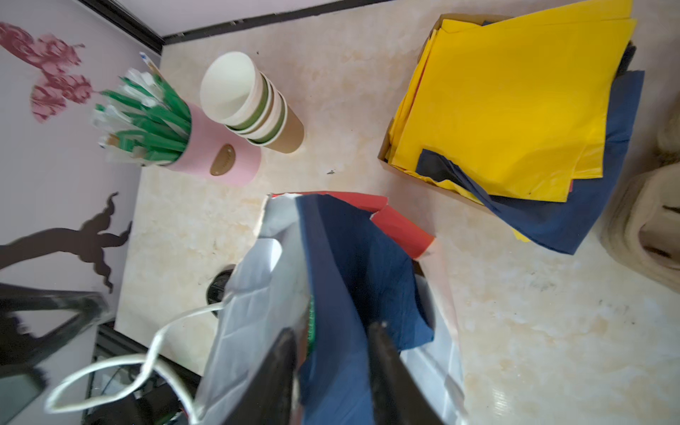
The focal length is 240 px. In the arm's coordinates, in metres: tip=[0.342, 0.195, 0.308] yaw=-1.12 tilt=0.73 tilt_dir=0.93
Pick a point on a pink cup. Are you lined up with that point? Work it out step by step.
Pink cup: pixel (217, 158)
Where the gripper would land if lowered vertically: (401, 267)
Offset right in the image ≈ -0.275 m
Offset up in the image ≈ 0.166 m
Image right, in the arm's axes = (cos(yaw), sin(yaw)) = (cos(-1.12), sin(-1.12)) = (0.436, -0.900)
Image up, in the arm's axes = (-sin(yaw), cos(yaw)) = (0.900, 0.436)
Move = offset right × image right + offset up × image up = -0.275 × (0.436, -0.900) + 0.166 × (0.900, 0.436) = (0.029, 0.320) m
New position = tip + move = (0.342, 0.195) + (0.029, 0.320) = (0.371, 0.515) m
Distance to move = √(0.029² + 0.320²) = 0.321 m
Lined up (within 0.02 m)? 0.321 ≥ 0.02, so no
